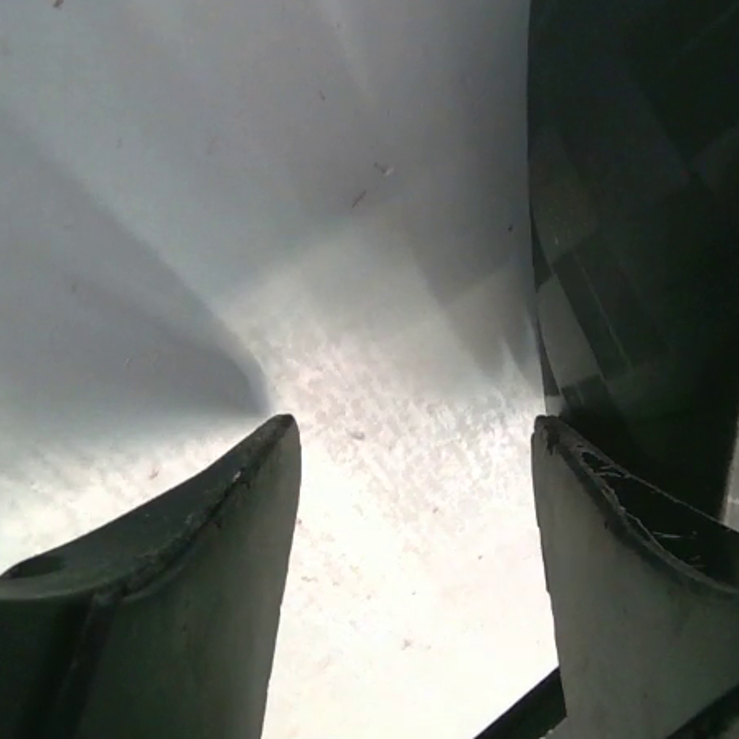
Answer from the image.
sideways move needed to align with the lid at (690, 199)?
Right 40 millimeters
